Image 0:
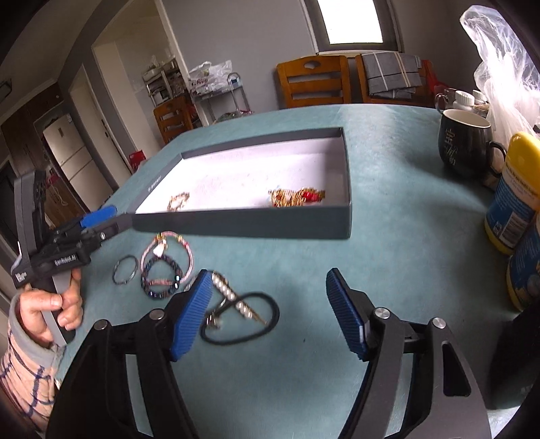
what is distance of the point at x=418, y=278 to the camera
I'd say 5.0 in.
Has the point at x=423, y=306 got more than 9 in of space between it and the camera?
No
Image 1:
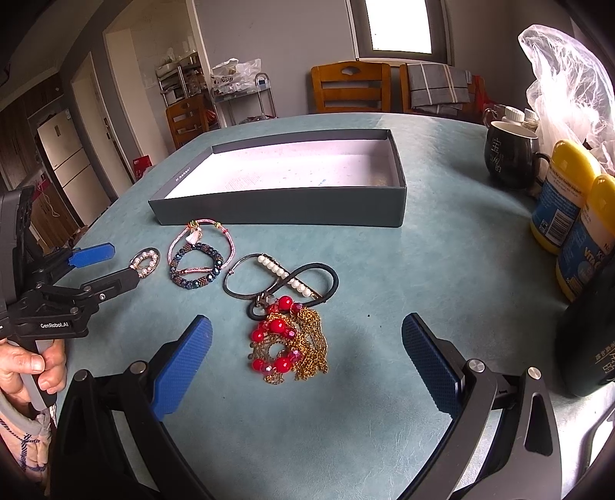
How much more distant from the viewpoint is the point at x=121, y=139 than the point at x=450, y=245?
Roughly 61.4 in.
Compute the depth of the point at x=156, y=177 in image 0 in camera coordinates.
That's 12.2 in.
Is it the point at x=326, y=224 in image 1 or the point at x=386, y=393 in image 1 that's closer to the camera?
The point at x=386, y=393 in image 1, by the look of it.
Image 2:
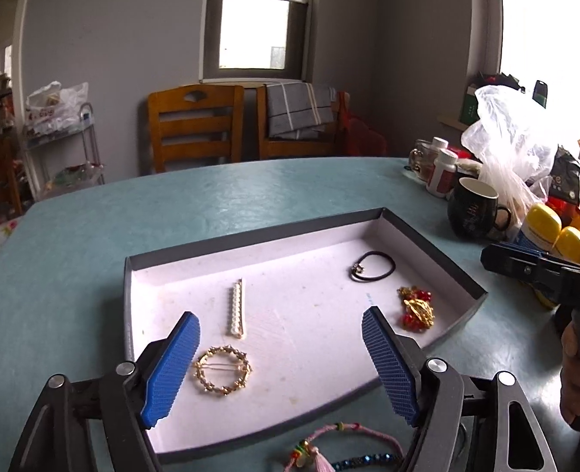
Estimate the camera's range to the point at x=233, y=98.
Roughly 39.7 in from the viewpoint.
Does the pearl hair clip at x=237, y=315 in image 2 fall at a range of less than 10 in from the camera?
Yes
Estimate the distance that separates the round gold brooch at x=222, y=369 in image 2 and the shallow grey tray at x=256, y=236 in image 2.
Somewhere around 5.2 in.
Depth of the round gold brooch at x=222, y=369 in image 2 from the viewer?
Approximately 6.6 in.
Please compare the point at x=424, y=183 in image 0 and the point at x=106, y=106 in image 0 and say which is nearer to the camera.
The point at x=424, y=183 in image 0 is closest.
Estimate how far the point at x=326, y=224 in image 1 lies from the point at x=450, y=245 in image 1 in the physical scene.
About 4.6 in, straight-line.
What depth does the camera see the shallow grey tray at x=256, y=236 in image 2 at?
Depth: 10.1 in.
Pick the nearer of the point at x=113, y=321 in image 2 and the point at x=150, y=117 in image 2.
Pretty sure it's the point at x=113, y=321 in image 2.
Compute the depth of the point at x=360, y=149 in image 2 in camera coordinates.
About 44.7 in from the camera.
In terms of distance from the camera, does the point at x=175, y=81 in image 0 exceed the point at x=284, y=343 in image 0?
Yes
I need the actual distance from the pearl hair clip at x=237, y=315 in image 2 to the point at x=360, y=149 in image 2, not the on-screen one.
43.2 in or so.
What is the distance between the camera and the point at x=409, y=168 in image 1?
Roughly 11.1 in.
